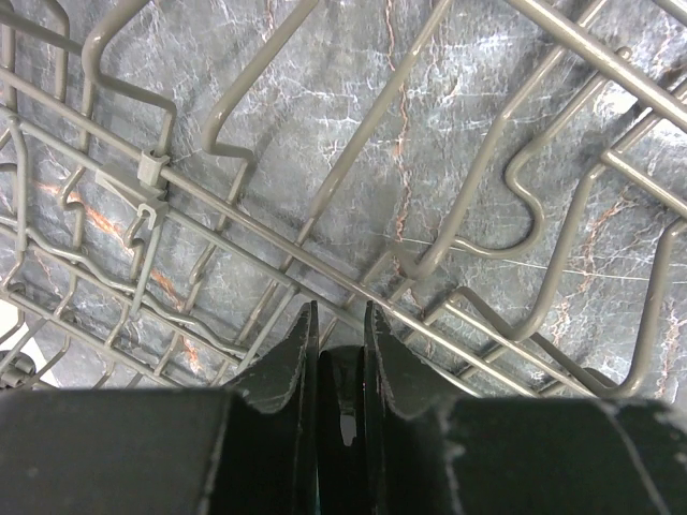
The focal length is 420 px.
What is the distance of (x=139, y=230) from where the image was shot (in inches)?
7.12

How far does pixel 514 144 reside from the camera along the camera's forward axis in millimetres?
119

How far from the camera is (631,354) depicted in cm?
15.1

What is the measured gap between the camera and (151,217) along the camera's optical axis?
160mm

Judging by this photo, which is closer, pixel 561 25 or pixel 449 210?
pixel 561 25

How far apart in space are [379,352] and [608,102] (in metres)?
0.086

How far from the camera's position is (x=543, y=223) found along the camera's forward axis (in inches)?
5.11

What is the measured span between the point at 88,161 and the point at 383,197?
0.113 meters

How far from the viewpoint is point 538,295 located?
145 millimetres

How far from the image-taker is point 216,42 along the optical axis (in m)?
0.124

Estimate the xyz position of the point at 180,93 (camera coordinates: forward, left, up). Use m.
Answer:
(0.137, 0.055, 0.054)

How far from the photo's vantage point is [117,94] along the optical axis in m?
0.143

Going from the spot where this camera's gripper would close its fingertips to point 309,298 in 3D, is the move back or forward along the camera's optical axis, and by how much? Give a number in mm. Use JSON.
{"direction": "forward", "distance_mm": 28}

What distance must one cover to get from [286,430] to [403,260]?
0.108 metres

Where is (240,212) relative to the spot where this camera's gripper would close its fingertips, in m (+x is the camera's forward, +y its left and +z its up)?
(0.010, 0.039, 0.036)

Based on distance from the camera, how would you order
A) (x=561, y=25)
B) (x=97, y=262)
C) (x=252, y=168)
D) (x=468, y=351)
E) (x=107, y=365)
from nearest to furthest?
(x=561, y=25) < (x=252, y=168) < (x=468, y=351) < (x=97, y=262) < (x=107, y=365)

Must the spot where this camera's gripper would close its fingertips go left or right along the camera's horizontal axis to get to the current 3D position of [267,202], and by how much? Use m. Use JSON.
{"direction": "left", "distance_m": 0.028}

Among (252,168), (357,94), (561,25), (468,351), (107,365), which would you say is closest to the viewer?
(561,25)

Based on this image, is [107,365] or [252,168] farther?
[107,365]

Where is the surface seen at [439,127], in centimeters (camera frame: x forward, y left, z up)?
(12.2, -2.6, 3.8)

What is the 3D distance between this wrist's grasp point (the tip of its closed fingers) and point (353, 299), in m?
0.022

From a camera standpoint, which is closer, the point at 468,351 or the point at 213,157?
the point at 213,157

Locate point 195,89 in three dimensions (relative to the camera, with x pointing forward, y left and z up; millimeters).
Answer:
(135, 49, 55)

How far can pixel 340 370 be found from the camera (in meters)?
0.135

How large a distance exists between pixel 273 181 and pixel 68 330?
17.8 cm

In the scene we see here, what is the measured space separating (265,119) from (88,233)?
0.112 meters

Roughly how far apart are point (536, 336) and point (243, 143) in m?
0.126
